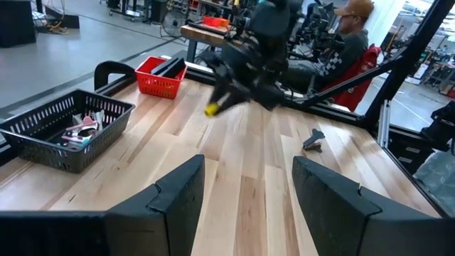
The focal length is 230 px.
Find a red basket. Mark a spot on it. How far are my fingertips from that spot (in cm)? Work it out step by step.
Where the fingertips would meet: at (250, 170), depth ~ 11.0 cm
Red basket: at (157, 85), depth ~ 57.7 cm
Forward = object depth - fingertip depth = 57.7 - 11.0 = 46.7 cm
Right of the fingertips ~ -19.0 cm
Down from the fingertips ~ -13.0 cm
Straight-line distance = sqrt(forward**2 + right**2 + down**2) = sqrt(46.7**2 + (-19.0)**2 + (-13.0)**2) = 52.1 cm
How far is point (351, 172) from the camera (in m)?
0.509
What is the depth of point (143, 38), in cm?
409.9
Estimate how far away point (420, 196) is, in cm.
49.4
